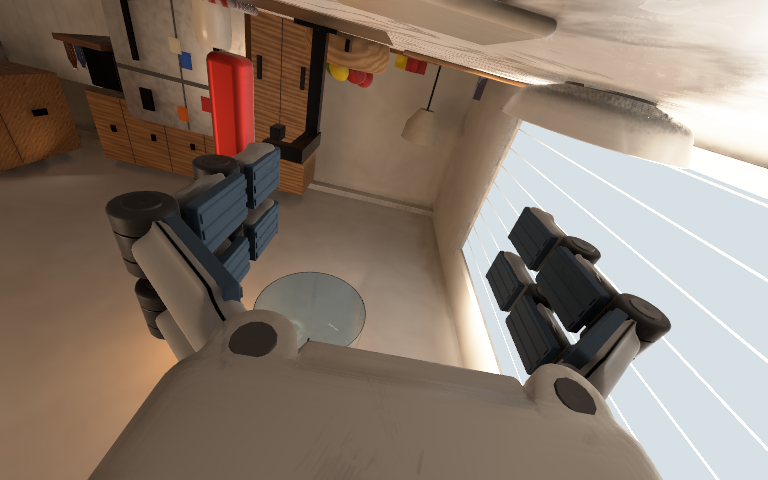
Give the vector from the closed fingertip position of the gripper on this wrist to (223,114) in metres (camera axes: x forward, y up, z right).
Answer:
(-0.016, 0.048, -0.081)

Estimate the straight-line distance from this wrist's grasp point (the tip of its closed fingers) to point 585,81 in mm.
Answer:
447

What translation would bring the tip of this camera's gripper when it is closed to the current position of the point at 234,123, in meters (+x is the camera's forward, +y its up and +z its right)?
(-0.014, 0.044, -0.077)

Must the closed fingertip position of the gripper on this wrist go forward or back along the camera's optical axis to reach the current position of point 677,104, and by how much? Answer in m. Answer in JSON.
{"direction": "forward", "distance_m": 0.224}

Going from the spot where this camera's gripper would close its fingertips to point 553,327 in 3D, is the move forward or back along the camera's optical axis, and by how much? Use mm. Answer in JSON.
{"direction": "back", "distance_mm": 34}

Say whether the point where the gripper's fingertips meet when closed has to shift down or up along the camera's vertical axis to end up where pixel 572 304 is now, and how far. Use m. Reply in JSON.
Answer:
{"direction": "down", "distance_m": 0.034}

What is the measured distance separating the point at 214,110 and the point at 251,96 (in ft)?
0.06

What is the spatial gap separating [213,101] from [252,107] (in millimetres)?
17

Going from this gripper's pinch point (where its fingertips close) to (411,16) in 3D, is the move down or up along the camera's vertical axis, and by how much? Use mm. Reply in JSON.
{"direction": "up", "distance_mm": 141}

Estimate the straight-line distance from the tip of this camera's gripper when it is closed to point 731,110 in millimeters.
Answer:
389

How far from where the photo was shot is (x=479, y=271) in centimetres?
219.8

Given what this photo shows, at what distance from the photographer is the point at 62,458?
1.28m

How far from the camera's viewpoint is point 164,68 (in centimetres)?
270.7

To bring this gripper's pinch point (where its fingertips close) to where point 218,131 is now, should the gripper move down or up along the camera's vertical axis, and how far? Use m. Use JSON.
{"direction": "up", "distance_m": 0.041}

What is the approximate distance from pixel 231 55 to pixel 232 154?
4.3cm

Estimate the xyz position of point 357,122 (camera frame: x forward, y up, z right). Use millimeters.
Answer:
(3650, 1516, -342)

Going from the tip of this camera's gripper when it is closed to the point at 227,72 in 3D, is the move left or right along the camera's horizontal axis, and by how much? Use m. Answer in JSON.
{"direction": "left", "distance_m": 0.074}

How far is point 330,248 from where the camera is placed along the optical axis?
2998 millimetres

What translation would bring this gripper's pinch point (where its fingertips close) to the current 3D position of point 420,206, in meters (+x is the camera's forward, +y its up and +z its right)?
(4.053, 0.487, 0.536)

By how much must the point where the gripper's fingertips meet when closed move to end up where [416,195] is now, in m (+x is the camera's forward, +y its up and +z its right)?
(4.017, 0.644, 0.473)
